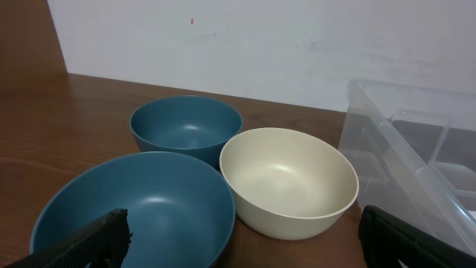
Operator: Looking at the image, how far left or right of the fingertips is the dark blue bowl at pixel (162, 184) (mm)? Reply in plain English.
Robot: The horizontal offset in the image from the tool tip to the dark blue bowl at pixel (162, 184) is 95 mm to the left.
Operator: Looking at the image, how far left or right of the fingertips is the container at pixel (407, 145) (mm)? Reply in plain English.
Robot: The horizontal offset in the image from the tool tip to the container at pixel (407, 145) is 158 mm to the right.
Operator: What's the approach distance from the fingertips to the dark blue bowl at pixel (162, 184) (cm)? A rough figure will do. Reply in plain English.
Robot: Looking down the gripper's axis, the fingertips are behind the dark blue bowl at pixel (162, 184) by 17 cm.
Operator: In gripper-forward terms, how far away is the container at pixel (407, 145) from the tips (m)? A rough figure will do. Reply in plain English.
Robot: Looking down the gripper's axis, the fingertips are behind the container at pixel (407, 145) by 0.13 m.
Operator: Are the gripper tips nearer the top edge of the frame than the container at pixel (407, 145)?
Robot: No.
